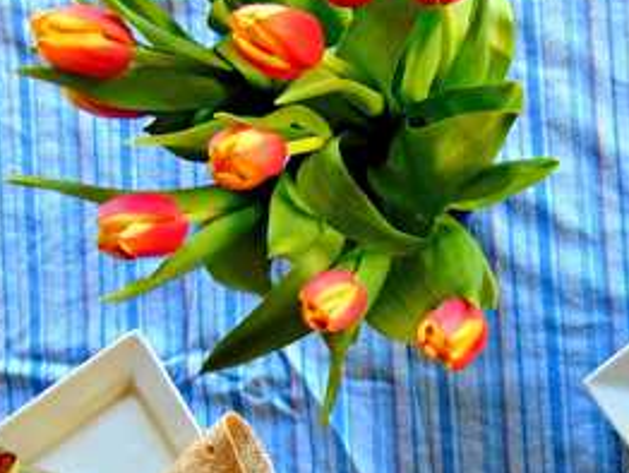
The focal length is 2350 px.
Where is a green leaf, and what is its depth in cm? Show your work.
Position in the image: (186, 198)
Edge pixels: (10, 181), (248, 202)
Apparent size = √((248 − 10)² + (202 − 181)²) = 239 px
Real size ≈ 10.5 cm
Depth = focal length × real size ÷ apparent size = 2350 × 10.5 ÷ 239 = 103.2 cm
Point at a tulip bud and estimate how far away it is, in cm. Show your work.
Position in the image: (85, 42)
Edge pixels: (32, 25), (133, 56)
Apparent size = √((133 − 32)² + (56 − 25)²) = 106 px
Real size ≈ 4.4 cm
Depth = focal length × real size ÷ apparent size = 2350 × 4.4 ÷ 106 = 97.5 cm
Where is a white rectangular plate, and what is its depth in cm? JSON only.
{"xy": [94, 430], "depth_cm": 127.3}
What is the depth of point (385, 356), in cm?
127.9
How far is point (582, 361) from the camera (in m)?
1.270
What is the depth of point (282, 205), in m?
1.036
